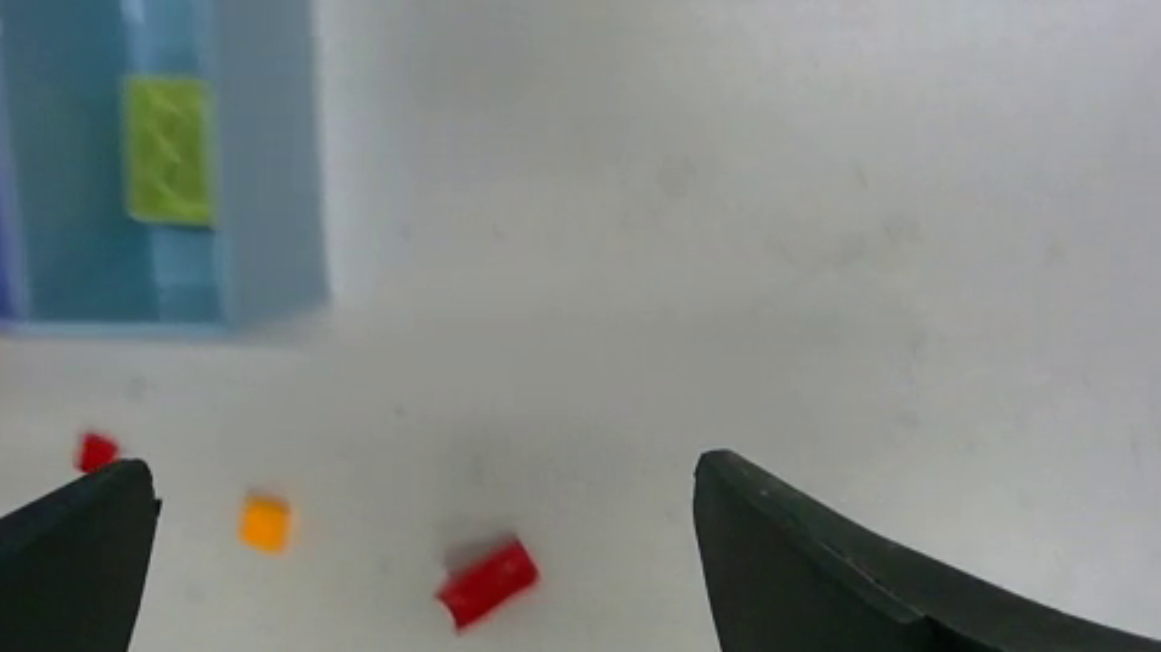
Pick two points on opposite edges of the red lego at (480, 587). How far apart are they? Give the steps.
Physical size ≈ 3.3 cm
Edges: (449, 608), (529, 557)
Size in the image = √((529 - 449)² + (608 - 557)²) = 95 px
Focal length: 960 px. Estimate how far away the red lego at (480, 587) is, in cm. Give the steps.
Distance from the camera = focal length · physical size / size in the image = 960 · 3.3 / 95 = 33.3 cm
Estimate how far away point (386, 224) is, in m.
0.331
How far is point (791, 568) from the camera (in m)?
0.106
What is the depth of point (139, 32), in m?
0.339
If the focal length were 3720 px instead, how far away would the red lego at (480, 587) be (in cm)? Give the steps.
Distance from the camera = focal length · physical size / size in the image = 3720 · 3.3 / 95 = 129.2 cm
